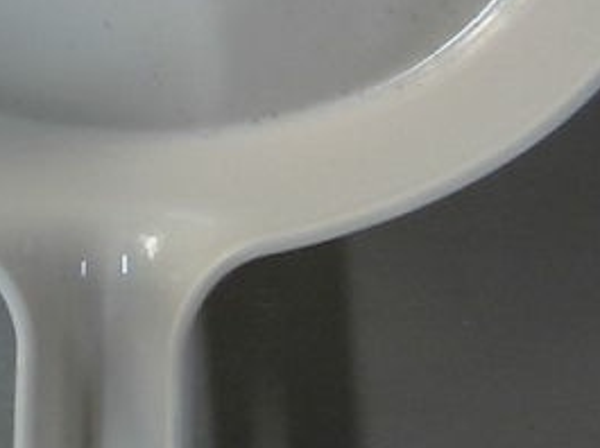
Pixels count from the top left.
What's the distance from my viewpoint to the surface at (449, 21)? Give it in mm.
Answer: approximately 232 millimetres
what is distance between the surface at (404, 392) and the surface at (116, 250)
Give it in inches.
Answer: approximately 3.6 inches
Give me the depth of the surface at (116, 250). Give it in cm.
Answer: approximately 18.1 centimetres
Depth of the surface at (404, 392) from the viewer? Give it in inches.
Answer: approximately 9.7 inches
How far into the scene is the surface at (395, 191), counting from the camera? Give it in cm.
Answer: approximately 18.1 centimetres
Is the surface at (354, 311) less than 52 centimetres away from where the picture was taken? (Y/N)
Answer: Y
